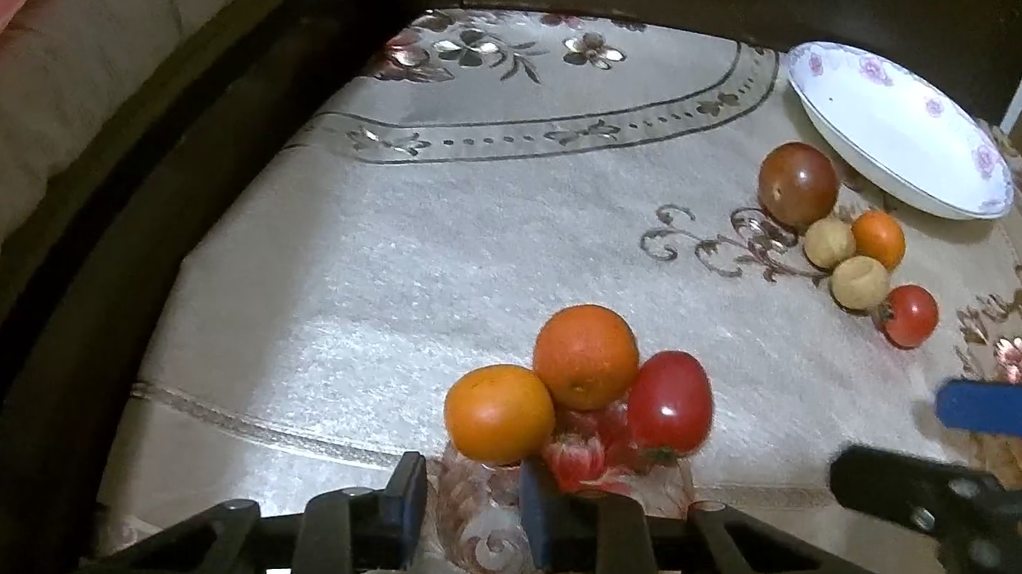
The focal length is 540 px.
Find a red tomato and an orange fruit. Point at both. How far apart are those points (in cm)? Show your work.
Red tomato: at (671, 402), depth ~ 15.9 cm
Orange fruit: at (586, 349), depth ~ 15.7 cm
Difference across the image ~ 3.3 cm
Depth difference = 15.9 - 15.7 = 0.2 cm
Straight-line distance = sqrt(difference across the image**2 + depth difference**2) = sqrt(3.3**2 + 0.2**2) = 3.3 cm
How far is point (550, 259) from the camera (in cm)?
22.1
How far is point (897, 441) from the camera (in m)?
0.168
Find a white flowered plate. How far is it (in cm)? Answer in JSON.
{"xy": [894, 126], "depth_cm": 27.9}
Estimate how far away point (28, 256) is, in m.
0.124
